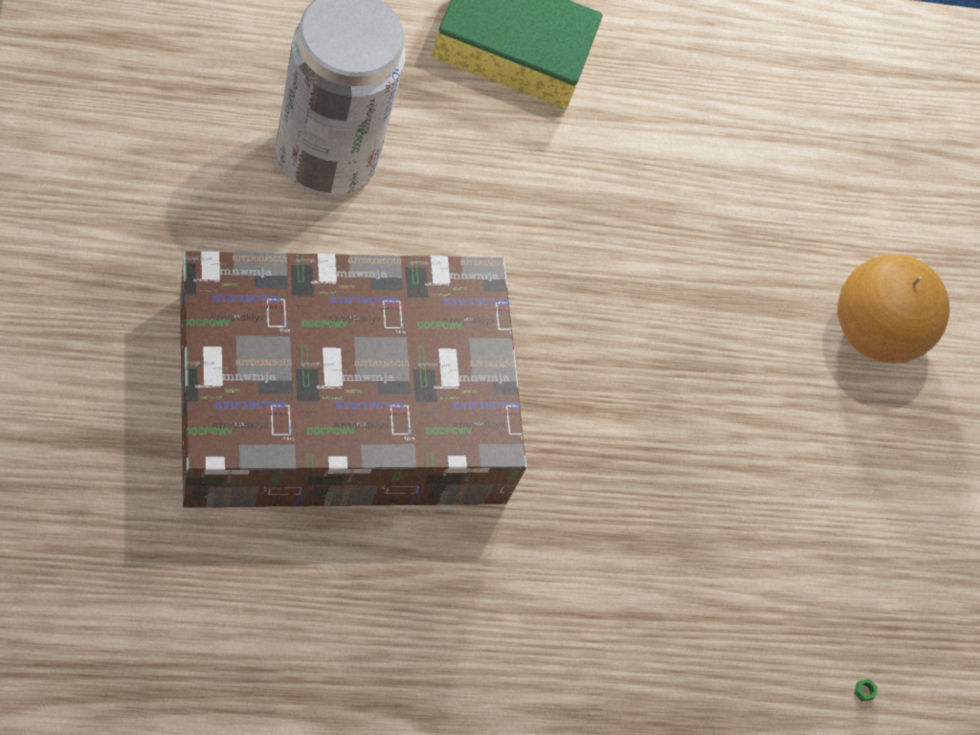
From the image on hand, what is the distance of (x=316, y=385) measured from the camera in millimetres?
1111

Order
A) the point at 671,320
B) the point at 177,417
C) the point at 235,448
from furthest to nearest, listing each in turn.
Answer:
the point at 671,320 → the point at 177,417 → the point at 235,448

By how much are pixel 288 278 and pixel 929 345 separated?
1.502 feet

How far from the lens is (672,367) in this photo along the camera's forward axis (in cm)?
124.4

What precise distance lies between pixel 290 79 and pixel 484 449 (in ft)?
0.923

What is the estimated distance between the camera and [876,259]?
4.095 feet

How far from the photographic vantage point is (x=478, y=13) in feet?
4.277

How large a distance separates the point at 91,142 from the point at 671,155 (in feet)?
1.412

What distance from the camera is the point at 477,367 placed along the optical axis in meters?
1.140

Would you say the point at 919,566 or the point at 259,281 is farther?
the point at 919,566

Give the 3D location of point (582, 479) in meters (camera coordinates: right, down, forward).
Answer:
(0.063, 0.077, 1.190)

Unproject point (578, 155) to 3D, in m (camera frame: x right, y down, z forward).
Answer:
(0.067, -0.159, 1.310)

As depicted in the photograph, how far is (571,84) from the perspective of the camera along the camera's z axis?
129.7 cm

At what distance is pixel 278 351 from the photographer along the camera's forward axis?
1116 millimetres

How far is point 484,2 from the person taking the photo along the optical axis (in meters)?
1.309

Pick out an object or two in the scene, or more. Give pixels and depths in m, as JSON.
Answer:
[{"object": "box", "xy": [347, 381], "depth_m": 1.117}, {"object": "jar", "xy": [339, 94], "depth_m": 1.136}]

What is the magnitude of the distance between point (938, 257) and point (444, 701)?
1.733 feet

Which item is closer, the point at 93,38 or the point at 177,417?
the point at 177,417
